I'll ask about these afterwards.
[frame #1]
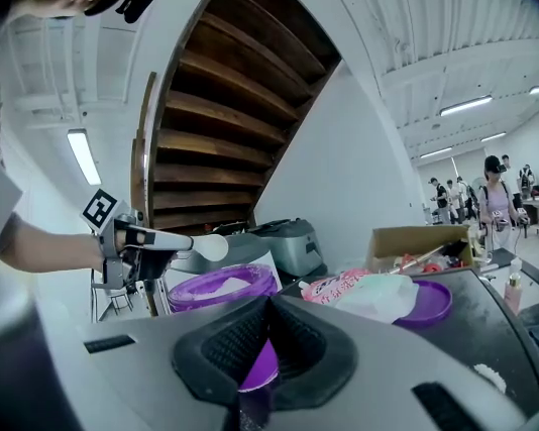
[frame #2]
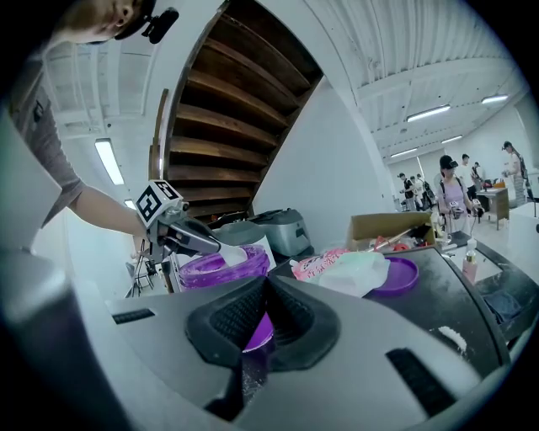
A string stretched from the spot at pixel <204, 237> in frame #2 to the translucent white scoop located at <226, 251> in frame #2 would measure 51 millimetres.
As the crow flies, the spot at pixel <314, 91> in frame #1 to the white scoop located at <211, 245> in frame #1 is 1735 millimetres.
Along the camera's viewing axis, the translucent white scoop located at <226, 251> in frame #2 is 251 millimetres out.
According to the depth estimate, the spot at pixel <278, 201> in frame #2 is 1712 millimetres from the camera.
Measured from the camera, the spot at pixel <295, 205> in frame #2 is 1555 millimetres away.
